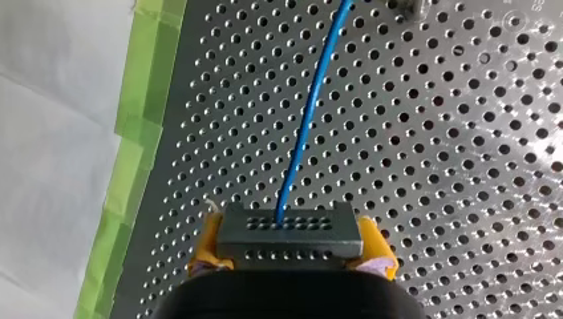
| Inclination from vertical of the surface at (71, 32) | 90 deg |
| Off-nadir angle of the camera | 19 deg |
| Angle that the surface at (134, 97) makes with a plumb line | 90 deg |
